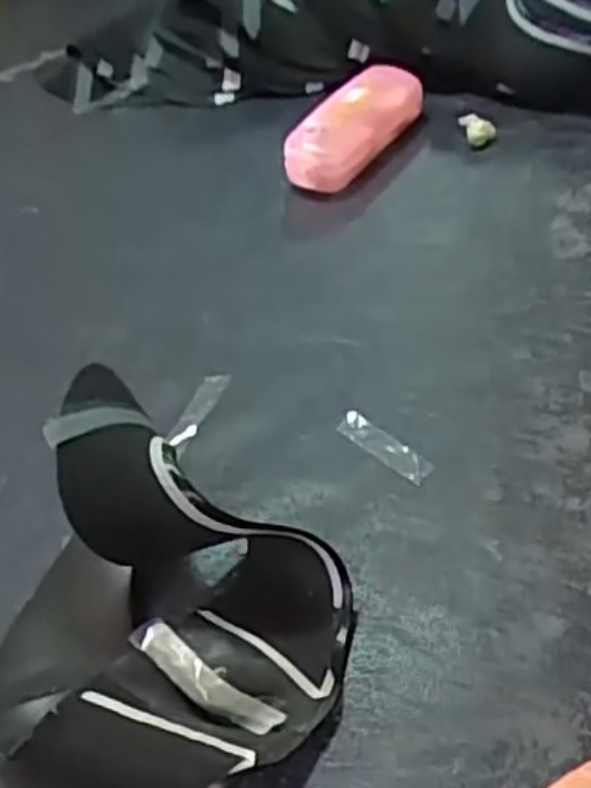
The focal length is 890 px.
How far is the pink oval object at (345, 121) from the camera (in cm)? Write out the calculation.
Opposite edges: (291, 184), (409, 72)
True size ≈ 10.5 cm
Apparent size = √((409 - 291)² + (184 - 72)²) = 163 px
Distance = focal length × true size / apparent size = 890 × 10.5 / 163 = 57.3 cm
